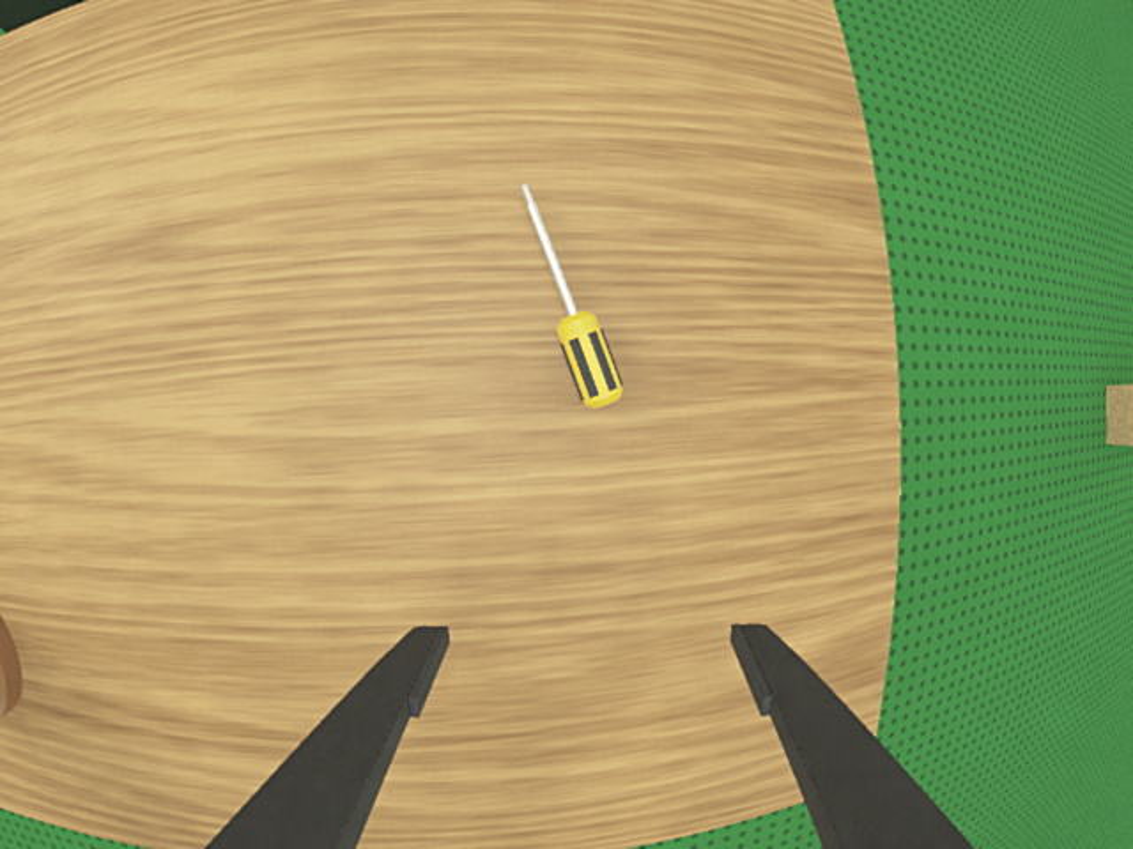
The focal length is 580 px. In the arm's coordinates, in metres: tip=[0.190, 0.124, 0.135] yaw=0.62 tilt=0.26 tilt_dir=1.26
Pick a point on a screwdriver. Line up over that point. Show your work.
Screwdriver: pixel (579, 333)
Where the gripper would land: (527, 524)
Offset right in the picture ~ 0.022 m
Offset up in the picture ~ 0.084 m
Picture right, in the arm's axes = (cos(yaw), sin(yaw)) = (cos(0.62), sin(0.62)) = (0.814, 0.581)
Picture up, in the arm's axes = (-sin(yaw), cos(yaw)) = (-0.581, 0.814)
Move = offset right * picture right + offset up * picture up = 0.022 * (0.814, 0.581) + 0.084 * (-0.581, 0.814) = (-0.031, 0.081) m
Goal = tip + move = (0.190, 0.124) + (-0.031, 0.081) = (0.159, 0.205) m
Length of the move = sqrt((-0.031)**2 + 0.081**2) = 0.087 m
Lined up to begin with (within 0.02 m)? 0.087 >= 0.02, so no
